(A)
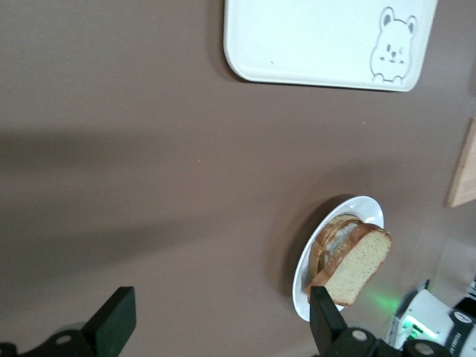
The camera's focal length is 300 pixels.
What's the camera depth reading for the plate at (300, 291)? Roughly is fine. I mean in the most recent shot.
45cm
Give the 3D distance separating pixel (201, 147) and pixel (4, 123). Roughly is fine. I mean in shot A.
16cm
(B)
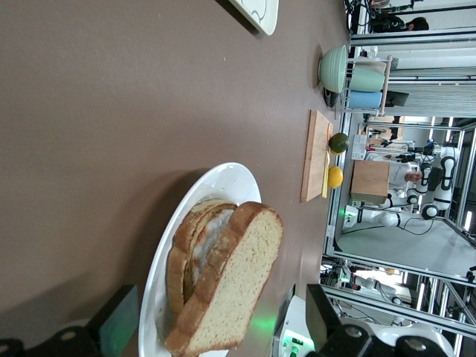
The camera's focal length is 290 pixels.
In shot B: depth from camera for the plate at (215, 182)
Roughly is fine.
27cm
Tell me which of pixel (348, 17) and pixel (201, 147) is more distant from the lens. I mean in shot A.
pixel (348, 17)
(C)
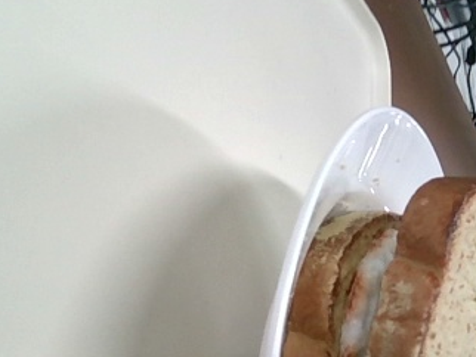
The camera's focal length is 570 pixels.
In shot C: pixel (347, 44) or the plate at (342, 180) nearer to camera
the plate at (342, 180)
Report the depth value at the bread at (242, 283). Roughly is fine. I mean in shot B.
27cm
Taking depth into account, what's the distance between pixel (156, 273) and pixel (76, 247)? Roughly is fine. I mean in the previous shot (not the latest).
6cm
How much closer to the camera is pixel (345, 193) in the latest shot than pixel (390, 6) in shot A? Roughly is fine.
19cm
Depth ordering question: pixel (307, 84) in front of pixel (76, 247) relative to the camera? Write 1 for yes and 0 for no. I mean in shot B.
0
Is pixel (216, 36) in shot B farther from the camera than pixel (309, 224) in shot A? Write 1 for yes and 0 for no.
0
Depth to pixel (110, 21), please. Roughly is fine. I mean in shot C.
21cm
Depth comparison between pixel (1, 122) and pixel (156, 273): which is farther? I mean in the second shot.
pixel (156, 273)
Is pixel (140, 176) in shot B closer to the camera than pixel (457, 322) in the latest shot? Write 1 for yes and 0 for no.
0
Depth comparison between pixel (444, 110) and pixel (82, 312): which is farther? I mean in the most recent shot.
pixel (444, 110)
